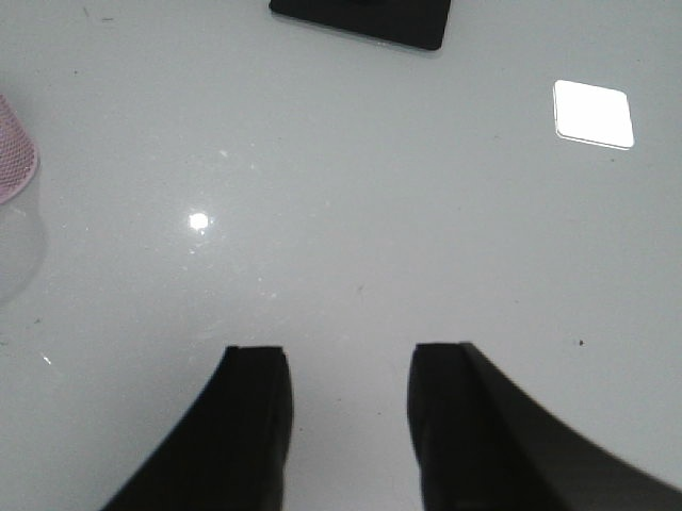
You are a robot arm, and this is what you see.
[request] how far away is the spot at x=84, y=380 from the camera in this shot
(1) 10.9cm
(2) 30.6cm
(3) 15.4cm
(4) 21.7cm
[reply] (2) 30.6cm
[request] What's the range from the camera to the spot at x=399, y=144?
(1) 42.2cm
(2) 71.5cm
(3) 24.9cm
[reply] (1) 42.2cm
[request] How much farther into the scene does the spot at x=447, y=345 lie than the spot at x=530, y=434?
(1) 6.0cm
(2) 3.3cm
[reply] (2) 3.3cm
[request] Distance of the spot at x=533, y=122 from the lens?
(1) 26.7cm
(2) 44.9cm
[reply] (2) 44.9cm
